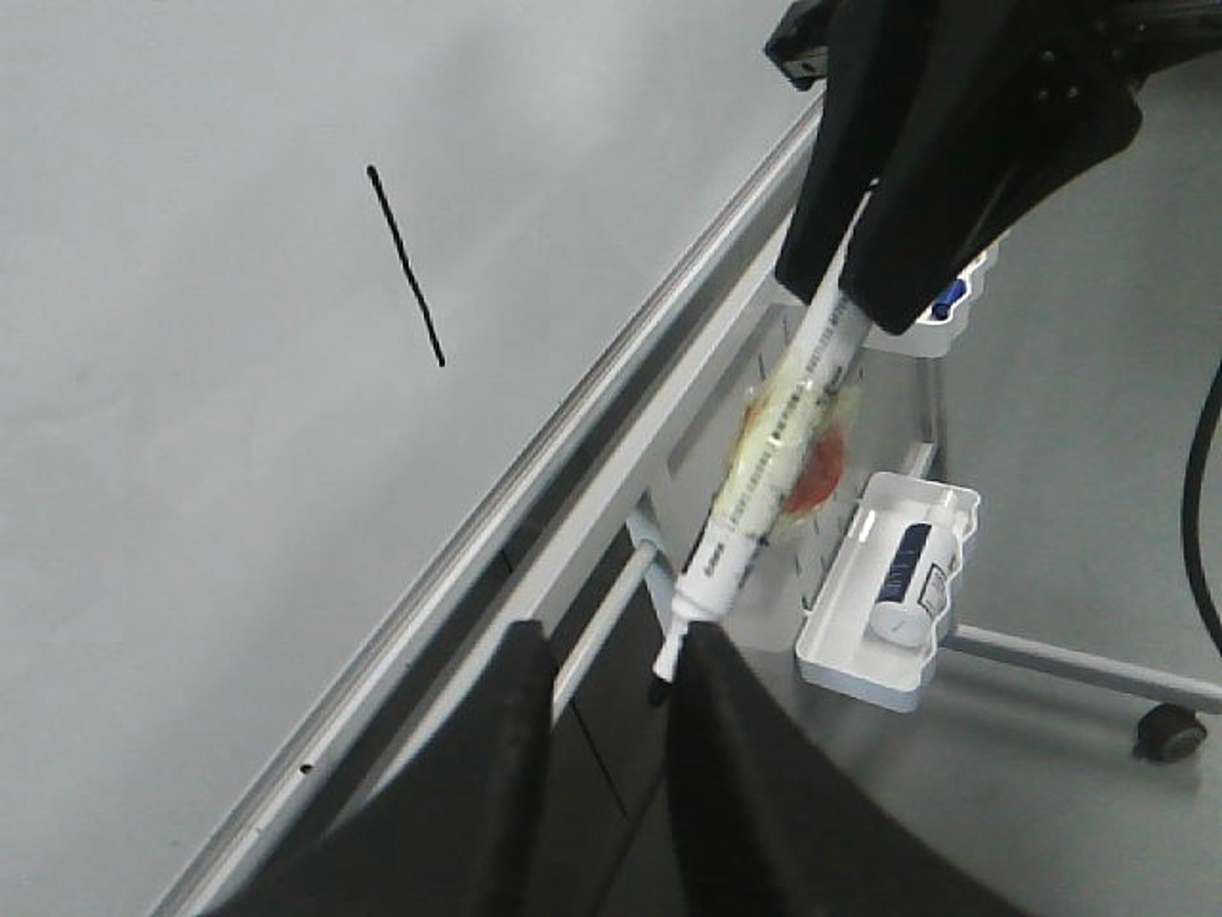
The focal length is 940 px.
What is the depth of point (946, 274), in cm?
20.8
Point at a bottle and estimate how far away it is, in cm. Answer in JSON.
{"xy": [890, 602], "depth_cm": 64.1}
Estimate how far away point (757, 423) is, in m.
0.213
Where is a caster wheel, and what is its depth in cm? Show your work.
Pixel: (1169, 730)
Edges: (1166, 763), (1175, 706)
Span in pixels = sqrt((1175 - 1166)^2 + (763 - 706)^2) = 58 px
Actual span: about 5.9 cm
Distance from the camera = focal length * actual span / span in pixels = 940 * 5.9 / 58 = 95.6 cm
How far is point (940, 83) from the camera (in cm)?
20.6
